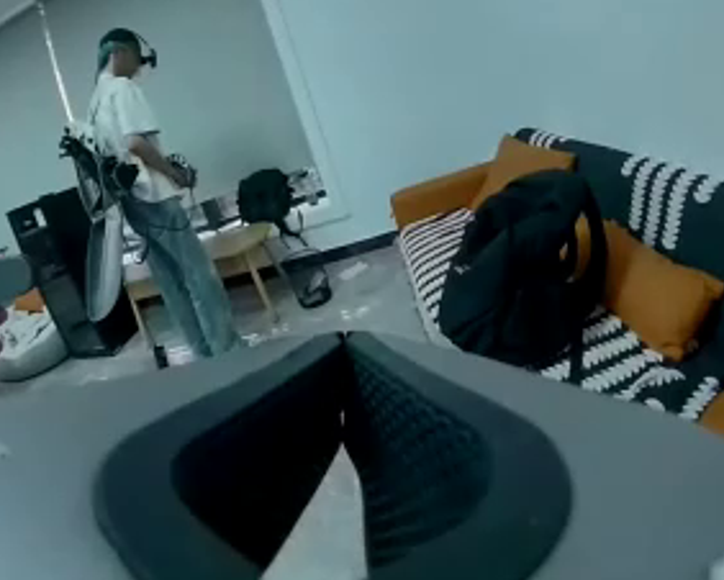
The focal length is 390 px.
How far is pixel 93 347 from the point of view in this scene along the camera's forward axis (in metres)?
2.291

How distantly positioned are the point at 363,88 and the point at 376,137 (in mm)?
315

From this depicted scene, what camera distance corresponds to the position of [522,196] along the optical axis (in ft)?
2.784

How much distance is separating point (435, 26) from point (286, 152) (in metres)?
1.277

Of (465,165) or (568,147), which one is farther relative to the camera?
(465,165)

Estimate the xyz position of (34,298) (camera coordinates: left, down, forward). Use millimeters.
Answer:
(2472, 247, 2545)

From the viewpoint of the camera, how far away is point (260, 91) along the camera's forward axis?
225.2cm

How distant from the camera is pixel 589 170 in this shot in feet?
3.483

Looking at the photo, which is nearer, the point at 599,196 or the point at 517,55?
the point at 599,196

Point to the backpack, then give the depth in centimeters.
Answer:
(522, 263), 79.2 centimeters

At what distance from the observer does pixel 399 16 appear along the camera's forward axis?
6.128ft

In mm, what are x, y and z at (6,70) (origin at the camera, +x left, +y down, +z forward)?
(2964, -1524, 2128)

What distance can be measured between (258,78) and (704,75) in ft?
7.811

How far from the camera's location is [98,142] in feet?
4.519

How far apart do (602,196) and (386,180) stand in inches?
60.62

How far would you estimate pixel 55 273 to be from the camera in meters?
2.062

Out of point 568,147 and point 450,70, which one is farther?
point 450,70

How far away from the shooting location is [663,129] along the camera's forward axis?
75.1 cm
